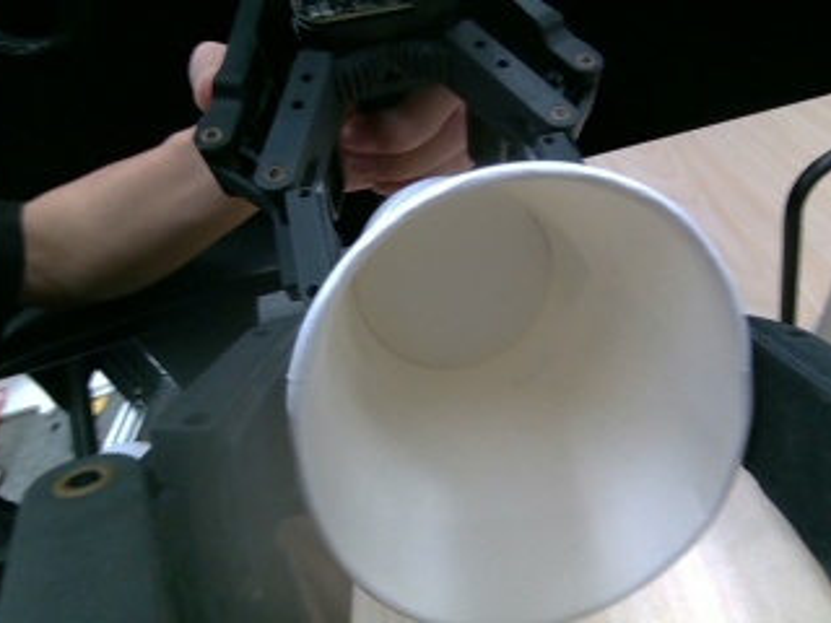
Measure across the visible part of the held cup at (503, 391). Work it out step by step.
True size ~ 6.5 cm
Edge pixels: (289, 391), (751, 391)
Size in pixels = 751 - 289 = 462 px
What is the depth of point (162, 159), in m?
0.328
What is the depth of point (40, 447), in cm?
138.7
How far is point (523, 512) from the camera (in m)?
0.098
